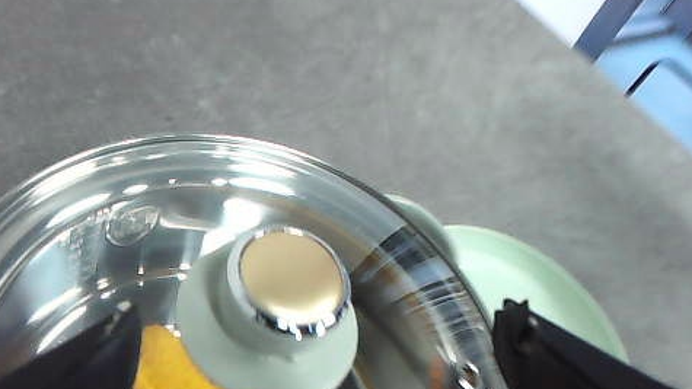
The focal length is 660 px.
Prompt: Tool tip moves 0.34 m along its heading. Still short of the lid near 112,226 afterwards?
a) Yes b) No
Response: b

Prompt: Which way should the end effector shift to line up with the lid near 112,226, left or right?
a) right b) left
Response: b

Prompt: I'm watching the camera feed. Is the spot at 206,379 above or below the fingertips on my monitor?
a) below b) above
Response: a

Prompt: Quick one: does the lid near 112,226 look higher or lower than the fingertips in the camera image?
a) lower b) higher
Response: b

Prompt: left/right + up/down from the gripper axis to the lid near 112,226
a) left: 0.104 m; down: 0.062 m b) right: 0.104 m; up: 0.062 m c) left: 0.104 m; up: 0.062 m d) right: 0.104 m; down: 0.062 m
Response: a

